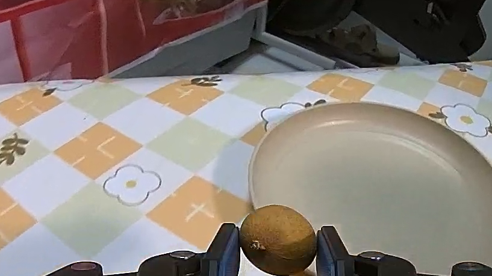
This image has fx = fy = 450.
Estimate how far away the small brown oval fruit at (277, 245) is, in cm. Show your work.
Real span ~ 2.4 cm
Edges: (277, 205), (277, 275)
Apparent span = 275 - 205 = 70 px
Depth = focal length * real span / apparent span = 450 * 2.4 / 70 = 15.4 cm
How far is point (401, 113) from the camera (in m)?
0.389
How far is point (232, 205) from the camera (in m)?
0.321
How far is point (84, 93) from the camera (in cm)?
41.7
